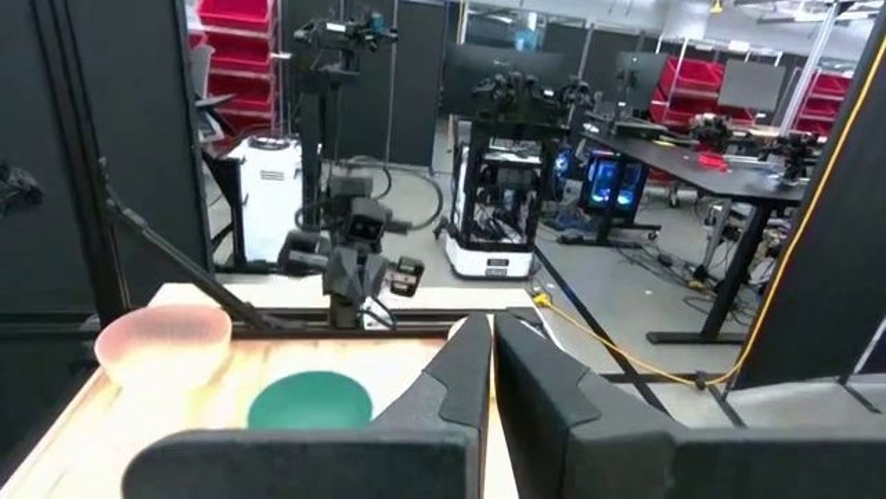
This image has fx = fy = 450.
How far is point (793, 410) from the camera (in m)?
2.062
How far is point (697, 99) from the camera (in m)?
4.894
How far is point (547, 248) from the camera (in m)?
3.575
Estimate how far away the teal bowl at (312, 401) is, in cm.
55.6
